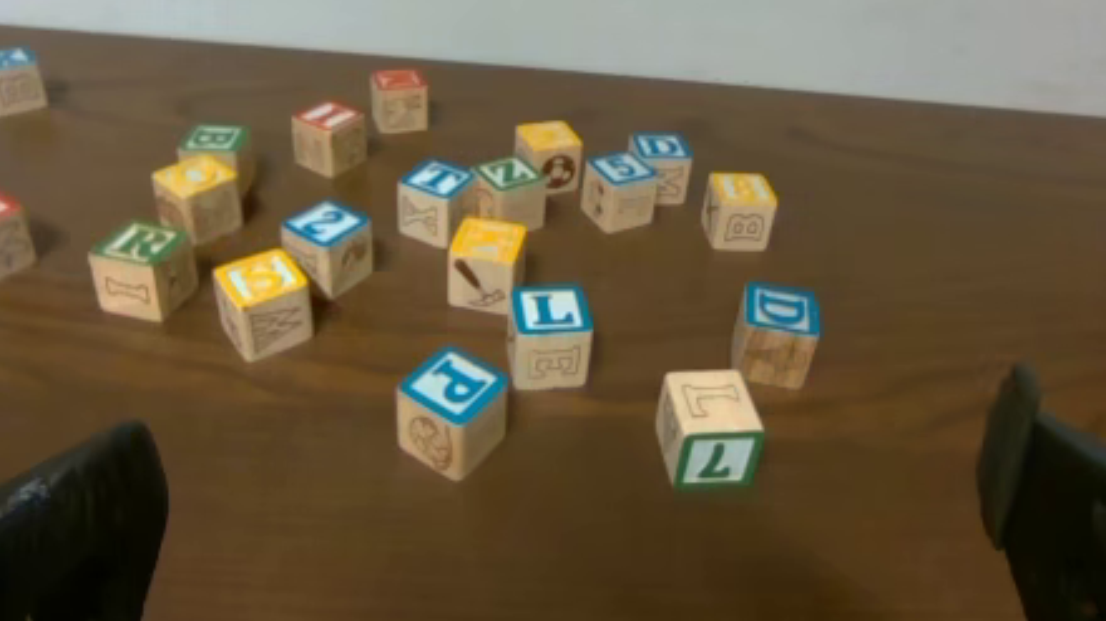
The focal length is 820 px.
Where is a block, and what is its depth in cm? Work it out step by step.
Position in the image: (453, 390)
Endpoints: (420, 461), (481, 363)
Size in pixels = √((481 - 420)² + (461 - 363)²) = 115 px
Physical size ≈ 4.1 cm
Depth = focal length × physical size / size in pixels = 820 × 4.1 / 115 = 29.2 cm
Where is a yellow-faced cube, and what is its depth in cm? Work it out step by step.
Position in the image: (262, 287)
Endpoints: (249, 256), (280, 349)
Size in pixels = √((280 - 249)² + (349 - 256)²) = 98 px
Physical size ≈ 4.1 cm
Depth = focal length × physical size / size in pixels = 820 × 4.1 / 98 = 34.3 cm
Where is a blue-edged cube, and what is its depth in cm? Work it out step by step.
Position in the image: (325, 230)
Endpoints: (308, 210), (361, 280)
Size in pixels = √((361 - 308)² + (280 - 210)²) = 88 px
Physical size ≈ 4.0 cm
Depth = focal length × physical size / size in pixels = 820 × 4.0 / 88 = 37.3 cm
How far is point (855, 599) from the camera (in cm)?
26.7
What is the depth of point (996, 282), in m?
0.429
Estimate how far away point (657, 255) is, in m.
0.427
